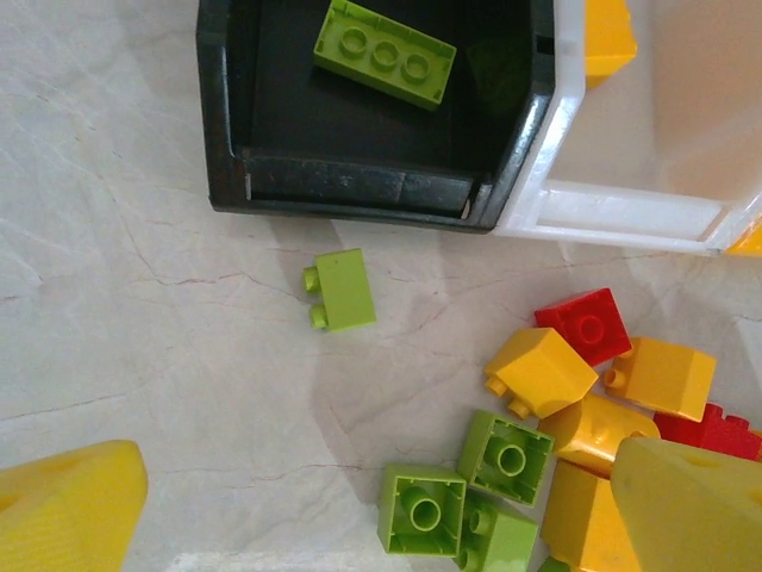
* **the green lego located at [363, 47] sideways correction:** 5 millimetres to the left
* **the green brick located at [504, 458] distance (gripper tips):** 138 millimetres
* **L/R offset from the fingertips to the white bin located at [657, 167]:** 156 millimetres to the right
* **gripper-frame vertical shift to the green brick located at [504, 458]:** 90 millimetres down
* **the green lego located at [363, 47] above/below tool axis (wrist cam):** 78 millimetres up
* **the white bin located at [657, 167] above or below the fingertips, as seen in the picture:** above
